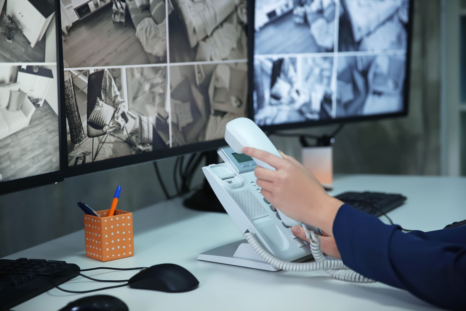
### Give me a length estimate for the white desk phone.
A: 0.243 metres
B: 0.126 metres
A

